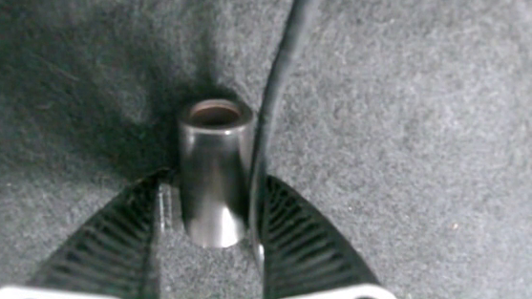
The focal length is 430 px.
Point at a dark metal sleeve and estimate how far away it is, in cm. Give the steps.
Pixel: (215, 166)
Edges: (205, 247), (219, 98)
Apparent size = √((219 − 205)² + (247 − 98)²) = 150 px
Physical size ≈ 4.4 cm
Depth = focal length × physical size ÷ apparent size = 430 × 4.4 ÷ 150 = 12.6 cm
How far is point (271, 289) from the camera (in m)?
0.085
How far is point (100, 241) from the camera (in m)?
0.094
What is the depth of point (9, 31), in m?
0.137
